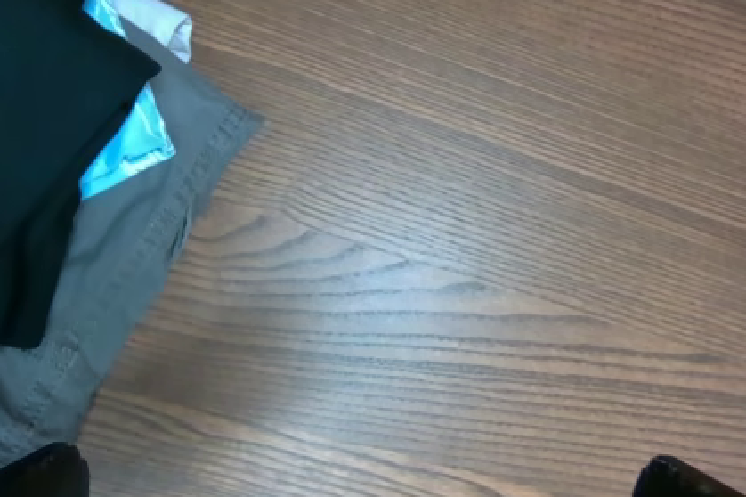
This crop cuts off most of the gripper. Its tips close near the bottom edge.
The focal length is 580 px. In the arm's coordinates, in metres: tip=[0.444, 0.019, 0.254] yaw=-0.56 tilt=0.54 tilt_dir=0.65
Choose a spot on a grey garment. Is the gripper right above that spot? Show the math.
Grey garment: at (20, 407)
Spot straight below the gripper: (272, 347)
Error right in the picture ≈ -0.118 m
Error up in the picture ≈ -0.022 m
Picture right, in the arm's axes = (cos(yaw), sin(yaw)) = (cos(-0.56), sin(-0.56)) = (0.847, -0.531)
Picture up, in the arm's axes = (-sin(yaw), cos(yaw)) = (0.531, 0.847)
Move = error right * picture right + error up * picture up = -0.118 * (0.847, -0.531) + (-0.022) * (0.531, 0.847) = (-0.112, 0.044) m
Target = tip + move = (0.444, 0.019) + (-0.112, 0.044) = (0.332, 0.063) m
Distance to move = sqrt((-0.112)^2 + 0.044^2) = 0.120 m
Lined up (within 0.02 m)? 0.120 >= 0.02, so no
